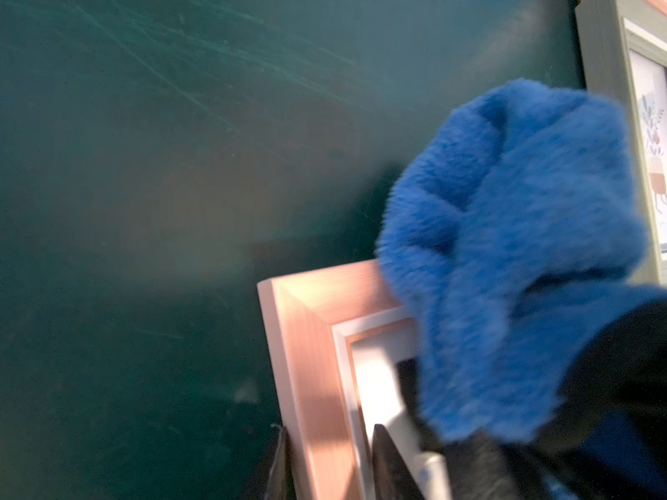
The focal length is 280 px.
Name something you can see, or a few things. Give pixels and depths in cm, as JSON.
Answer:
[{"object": "bunched blue cloth", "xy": [510, 259], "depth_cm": 6.5}]

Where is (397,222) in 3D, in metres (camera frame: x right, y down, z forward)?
(0.021, -0.008, 0.091)

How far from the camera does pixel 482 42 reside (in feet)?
0.529

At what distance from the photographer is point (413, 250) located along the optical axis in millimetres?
87

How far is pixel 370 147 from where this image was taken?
0.401ft

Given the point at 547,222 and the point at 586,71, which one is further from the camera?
the point at 586,71

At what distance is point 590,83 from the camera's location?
0.211 meters

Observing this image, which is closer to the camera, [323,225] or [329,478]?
[329,478]

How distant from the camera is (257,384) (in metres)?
0.094

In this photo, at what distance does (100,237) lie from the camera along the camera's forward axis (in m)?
0.080

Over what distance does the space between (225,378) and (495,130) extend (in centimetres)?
11.5

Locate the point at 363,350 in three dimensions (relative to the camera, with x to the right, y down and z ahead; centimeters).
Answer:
(1.0, 3.2, 9.5)

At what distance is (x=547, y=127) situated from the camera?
7.7 centimetres

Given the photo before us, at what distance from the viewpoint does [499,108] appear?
89 millimetres

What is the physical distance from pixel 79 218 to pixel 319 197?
2.91 inches

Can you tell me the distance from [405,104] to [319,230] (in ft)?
0.240

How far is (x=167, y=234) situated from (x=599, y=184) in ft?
0.391

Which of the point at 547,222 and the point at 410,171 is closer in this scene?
the point at 547,222
